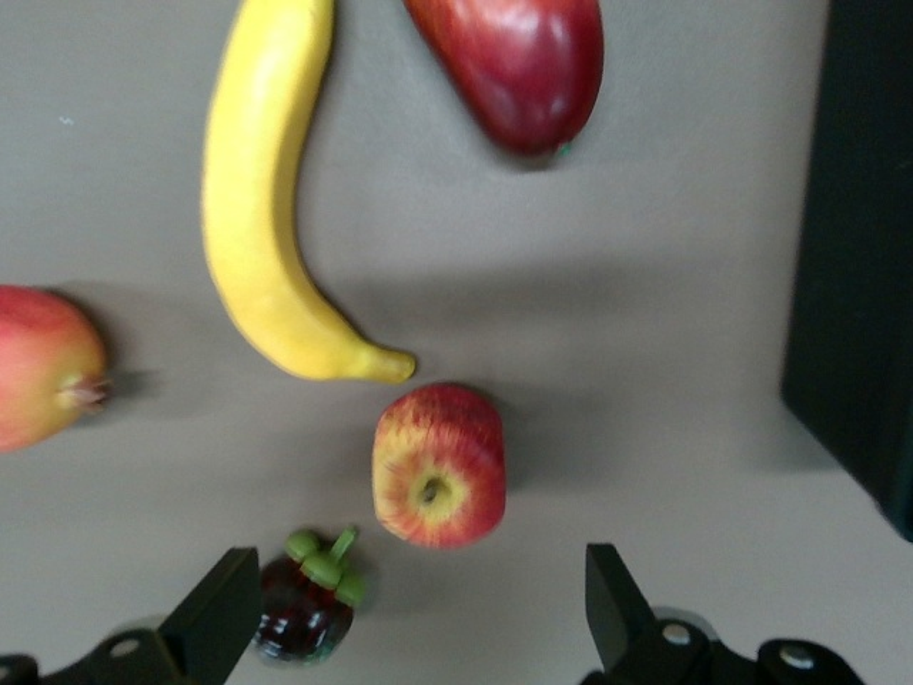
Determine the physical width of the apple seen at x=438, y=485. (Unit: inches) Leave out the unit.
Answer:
2.3
